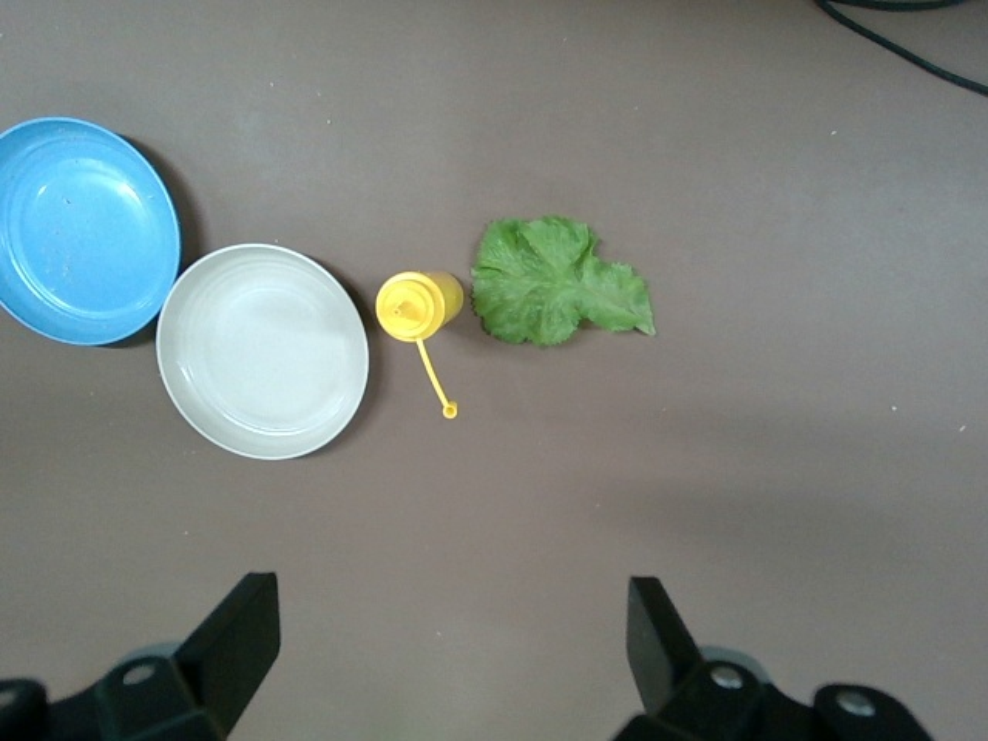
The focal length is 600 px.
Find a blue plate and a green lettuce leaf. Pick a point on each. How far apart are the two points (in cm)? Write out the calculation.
Blue plate: pixel (90, 246), depth ≈ 55.1 cm
Green lettuce leaf: pixel (544, 281), depth ≈ 52.0 cm
Gap across the image ≈ 42.1 cm
Depth gap = 55.1 - 52.0 = 3.1 cm
Straight-line distance = √(gap across the image² + depth gap²) = √(42.1² + 3.1²) = 42.2 cm
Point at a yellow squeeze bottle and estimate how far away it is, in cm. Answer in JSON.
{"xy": [417, 301], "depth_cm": 39.0}
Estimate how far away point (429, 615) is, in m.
0.606
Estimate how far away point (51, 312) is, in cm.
56.1
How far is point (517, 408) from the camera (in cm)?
55.6
